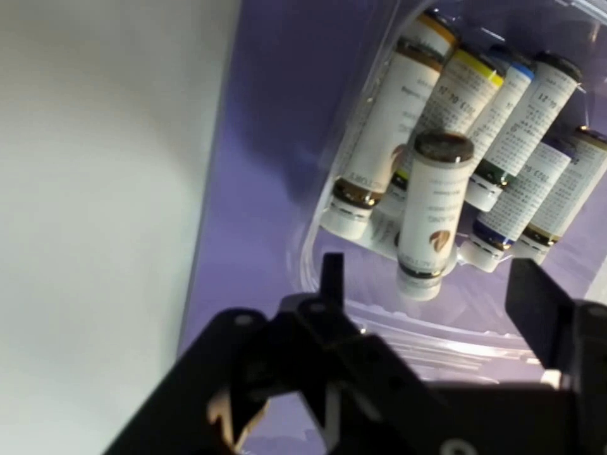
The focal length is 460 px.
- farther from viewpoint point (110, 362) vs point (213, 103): point (110, 362)
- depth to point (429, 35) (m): 0.183
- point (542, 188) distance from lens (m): 0.227
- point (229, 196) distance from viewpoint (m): 0.225
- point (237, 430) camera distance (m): 0.107
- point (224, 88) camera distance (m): 0.204
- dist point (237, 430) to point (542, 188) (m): 0.193
